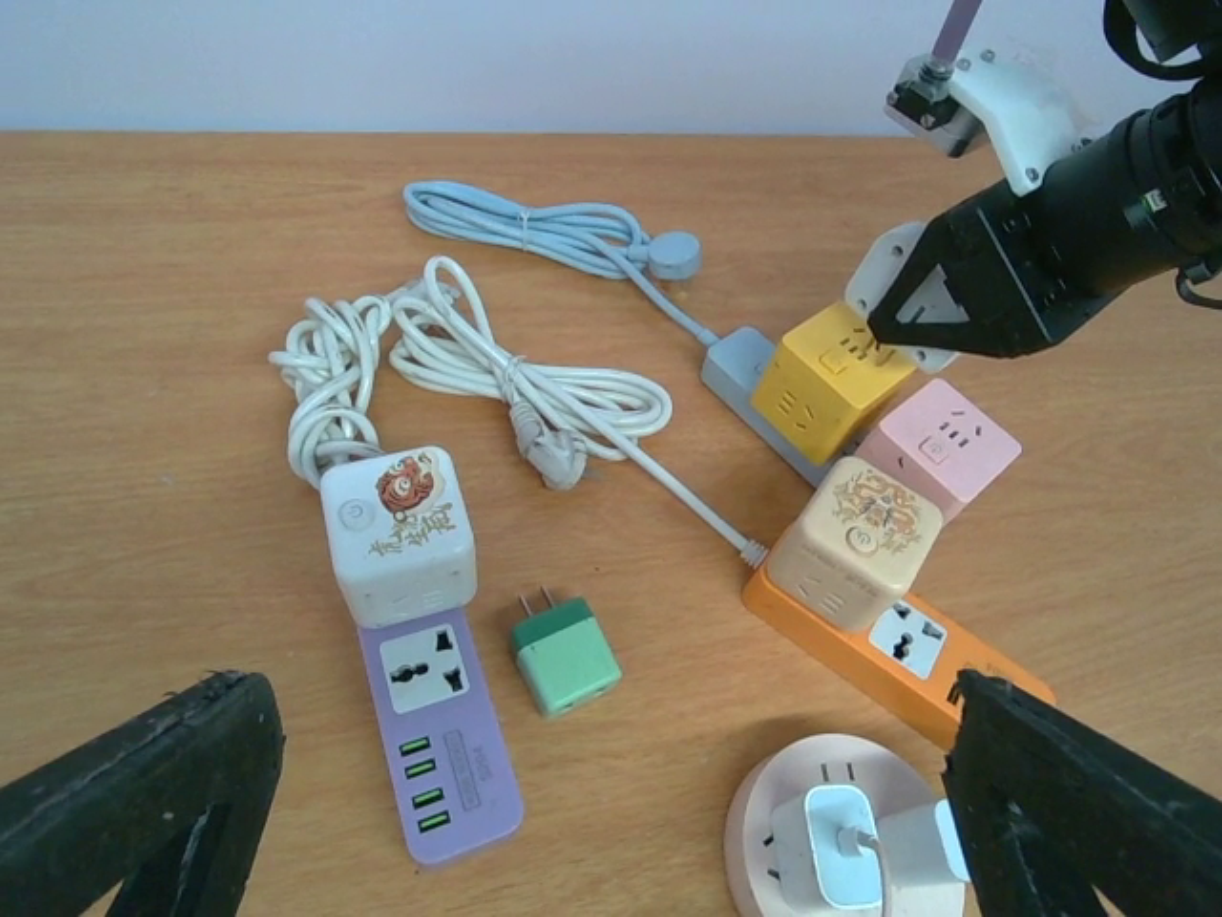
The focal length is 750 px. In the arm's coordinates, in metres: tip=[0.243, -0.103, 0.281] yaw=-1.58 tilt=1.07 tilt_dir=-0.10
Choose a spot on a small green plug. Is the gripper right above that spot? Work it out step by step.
Small green plug: pixel (562, 650)
Going straight down, the gripper lands at: (500, 896)
Offset right in the image ≈ 0.018 m
Offset up in the image ≈ 0.100 m
Image right, in the arm's axes = (cos(yaw), sin(yaw)) = (cos(-1.58), sin(-1.58)) = (-0.009, -1.000)
Image up, in the arm's axes = (-sin(yaw), cos(yaw)) = (1.000, -0.009)
Move = offset right × image right + offset up × image up = 0.018 × (-0.009, -1.000) + 0.100 × (1.000, -0.009) = (0.100, -0.019) m
Goal = tip + move = (0.243, -0.103) + (0.100, -0.019) = (0.343, -0.122) m
Distance to move = √(0.100² + (-0.019)²) = 0.102 m
Lined up (within 0.02 m)? 0.102 ≥ 0.02, so no
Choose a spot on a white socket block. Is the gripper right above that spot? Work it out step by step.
White socket block: pixel (401, 535)
Going straight down, the gripper lands at: (500, 896)
Offset right in the image ≈ -0.056 m
Offset up in the image ≈ 0.118 m
Image right, in the arm's axes = (cos(yaw), sin(yaw)) = (cos(-1.58), sin(-1.58)) = (-0.009, -1.000)
Image up, in the arm's axes = (-sin(yaw), cos(yaw)) = (1.000, -0.009)
Move = offset right × image right + offset up × image up = -0.056 × (-0.009, -1.000) + 0.118 × (1.000, -0.009) = (0.119, 0.055) m
Goal = tip + move = (0.243, -0.103) + (0.119, 0.055) = (0.362, -0.048) m
Distance to move = √(0.119² + 0.055²) = 0.131 m
Lined up (within 0.02 m)? 0.131 ≥ 0.02, so no
